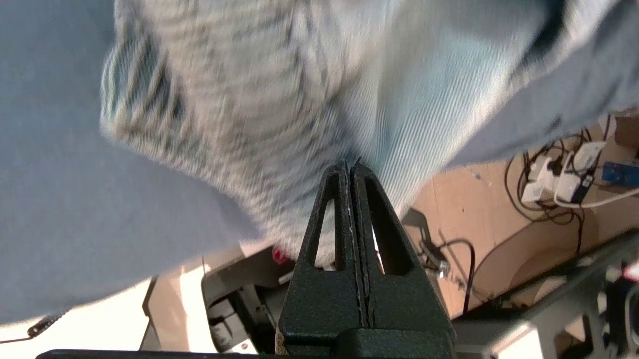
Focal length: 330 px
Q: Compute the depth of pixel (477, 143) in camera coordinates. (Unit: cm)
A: 23.3 cm
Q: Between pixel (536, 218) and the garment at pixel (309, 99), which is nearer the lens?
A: the garment at pixel (309, 99)
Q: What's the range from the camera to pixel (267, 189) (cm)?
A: 15.0 cm
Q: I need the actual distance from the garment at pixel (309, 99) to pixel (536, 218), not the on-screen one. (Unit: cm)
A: 120.1 cm
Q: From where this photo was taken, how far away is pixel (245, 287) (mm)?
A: 567 mm
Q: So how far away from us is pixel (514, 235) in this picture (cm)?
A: 106.0 cm
